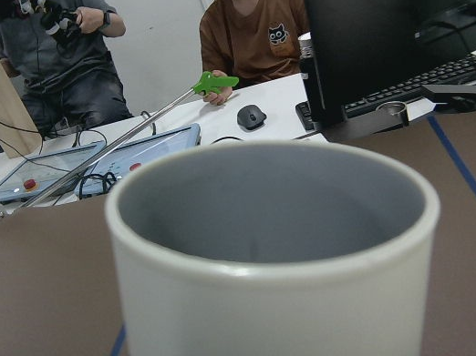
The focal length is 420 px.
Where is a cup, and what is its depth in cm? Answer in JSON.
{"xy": [274, 247], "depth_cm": 16.8}
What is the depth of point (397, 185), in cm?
13.5
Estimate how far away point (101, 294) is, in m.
0.519
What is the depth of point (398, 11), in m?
0.663
